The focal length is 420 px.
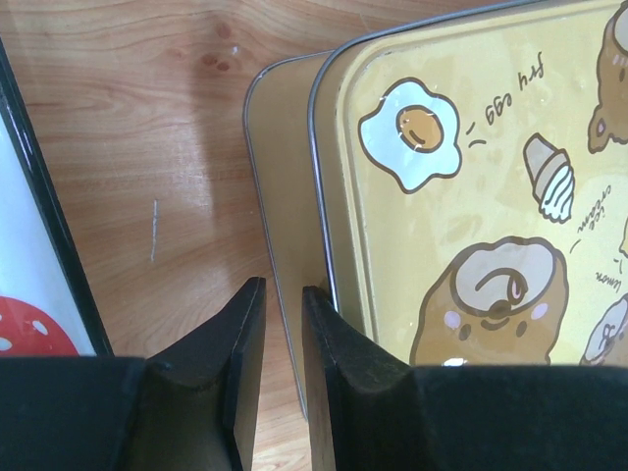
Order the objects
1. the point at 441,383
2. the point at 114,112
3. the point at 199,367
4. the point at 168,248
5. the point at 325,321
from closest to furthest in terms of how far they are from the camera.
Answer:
the point at 441,383 → the point at 199,367 → the point at 325,321 → the point at 114,112 → the point at 168,248

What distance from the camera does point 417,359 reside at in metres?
0.136

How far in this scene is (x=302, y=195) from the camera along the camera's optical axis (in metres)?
0.132

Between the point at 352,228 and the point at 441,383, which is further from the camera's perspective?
the point at 352,228

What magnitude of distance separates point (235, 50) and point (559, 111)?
11.0 centimetres

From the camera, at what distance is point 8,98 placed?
10.1 cm

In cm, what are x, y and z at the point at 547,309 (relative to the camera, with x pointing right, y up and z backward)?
(8.9, -2.8, -16.7)

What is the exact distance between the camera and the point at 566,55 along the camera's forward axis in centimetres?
14.0

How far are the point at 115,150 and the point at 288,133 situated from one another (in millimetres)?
57

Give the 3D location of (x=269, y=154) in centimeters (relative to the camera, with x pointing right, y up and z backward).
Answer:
(-1.6, 2.8, -14.5)

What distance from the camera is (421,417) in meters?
0.033

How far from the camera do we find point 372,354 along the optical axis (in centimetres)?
8.5

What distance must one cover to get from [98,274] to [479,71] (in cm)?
13.5

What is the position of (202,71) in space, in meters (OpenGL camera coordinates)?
(-0.038, 0.056, -0.141)

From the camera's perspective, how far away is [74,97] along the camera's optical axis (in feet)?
0.401

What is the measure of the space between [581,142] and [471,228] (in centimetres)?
5.8

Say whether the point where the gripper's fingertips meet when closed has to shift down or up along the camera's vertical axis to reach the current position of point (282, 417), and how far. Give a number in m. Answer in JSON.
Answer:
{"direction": "down", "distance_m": 0.069}

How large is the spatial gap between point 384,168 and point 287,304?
0.078 m

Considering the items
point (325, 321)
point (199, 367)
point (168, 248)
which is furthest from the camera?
point (168, 248)

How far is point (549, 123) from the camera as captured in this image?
5.64 inches

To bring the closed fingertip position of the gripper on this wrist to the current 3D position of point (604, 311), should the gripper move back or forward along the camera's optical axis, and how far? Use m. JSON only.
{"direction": "forward", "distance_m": 0.043}

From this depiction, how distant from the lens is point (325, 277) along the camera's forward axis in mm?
134

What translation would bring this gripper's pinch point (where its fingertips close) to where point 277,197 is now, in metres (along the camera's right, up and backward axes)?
(-0.002, 0.033, -0.001)

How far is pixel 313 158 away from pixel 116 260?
0.256 feet

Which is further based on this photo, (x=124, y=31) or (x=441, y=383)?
(x=124, y=31)

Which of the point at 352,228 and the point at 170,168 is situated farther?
the point at 170,168

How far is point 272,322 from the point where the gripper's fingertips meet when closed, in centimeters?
4.1
